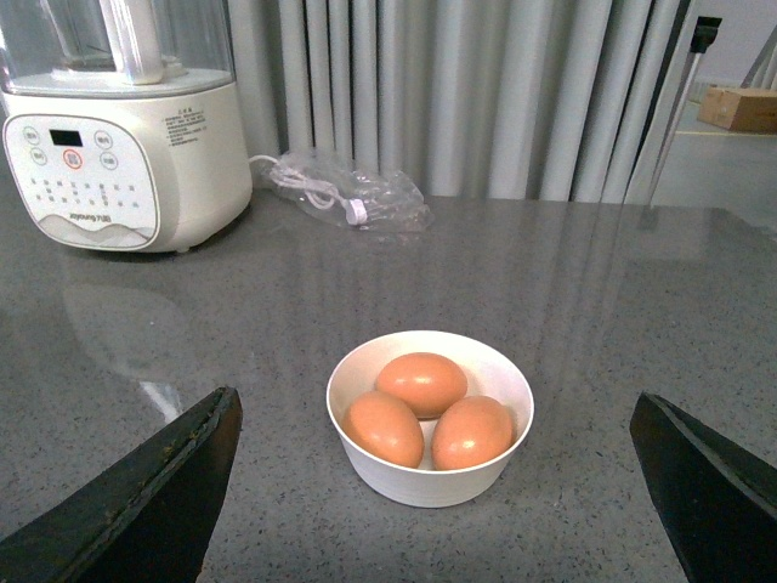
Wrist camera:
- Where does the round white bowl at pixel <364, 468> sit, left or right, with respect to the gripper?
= left
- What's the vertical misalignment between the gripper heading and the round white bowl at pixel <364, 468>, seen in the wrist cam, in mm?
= down by 137
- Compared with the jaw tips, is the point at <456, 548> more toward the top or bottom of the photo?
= bottom
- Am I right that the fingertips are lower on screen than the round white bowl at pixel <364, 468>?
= no
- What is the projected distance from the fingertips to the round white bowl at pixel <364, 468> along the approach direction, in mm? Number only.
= 101
